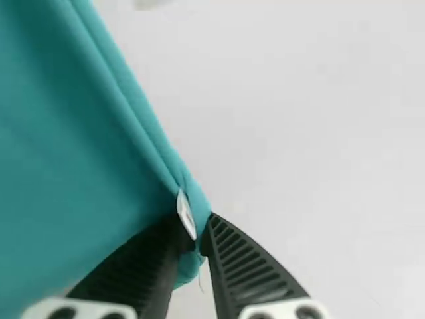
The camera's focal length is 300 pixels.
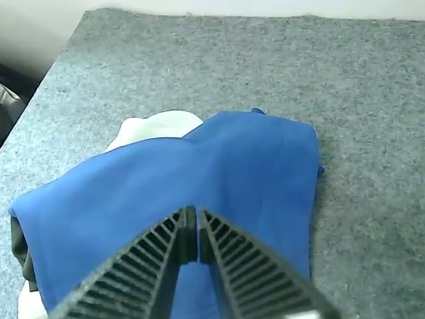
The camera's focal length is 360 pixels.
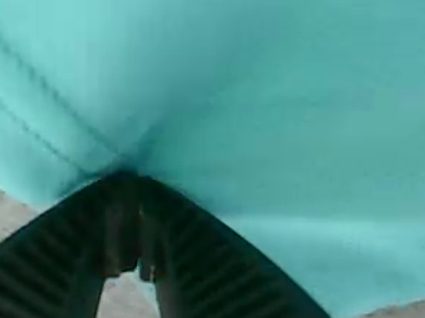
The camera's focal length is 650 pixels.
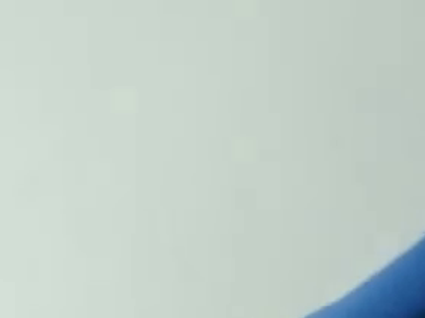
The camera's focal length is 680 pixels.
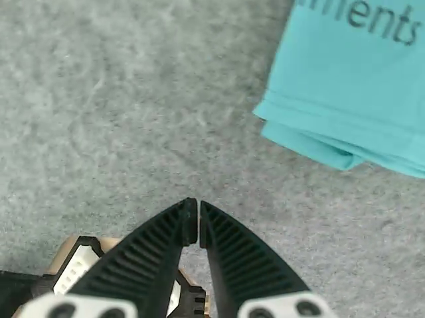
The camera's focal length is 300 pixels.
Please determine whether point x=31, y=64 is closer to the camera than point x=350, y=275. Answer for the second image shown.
No.
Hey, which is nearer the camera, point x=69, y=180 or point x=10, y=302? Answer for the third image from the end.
Point x=10, y=302 sits closer.
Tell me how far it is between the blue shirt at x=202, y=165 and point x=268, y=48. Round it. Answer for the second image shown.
Around 10 inches.
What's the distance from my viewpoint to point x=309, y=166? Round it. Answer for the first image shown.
15 inches from the camera.
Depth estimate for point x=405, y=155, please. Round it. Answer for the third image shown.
Roughly 5 inches.
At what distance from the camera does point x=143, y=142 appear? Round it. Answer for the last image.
About 8 inches from the camera.
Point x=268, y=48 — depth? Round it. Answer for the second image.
Depth: 19 inches.
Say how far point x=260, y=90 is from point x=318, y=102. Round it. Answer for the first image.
Straight line: 3 inches.
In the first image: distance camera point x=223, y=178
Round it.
Looks like 16 inches.
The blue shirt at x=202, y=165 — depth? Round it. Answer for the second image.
It's roughly 11 inches from the lens.
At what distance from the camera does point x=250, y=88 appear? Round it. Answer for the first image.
Somewhere near 16 inches.
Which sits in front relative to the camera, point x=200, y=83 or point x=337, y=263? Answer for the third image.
The nearer one is point x=200, y=83.
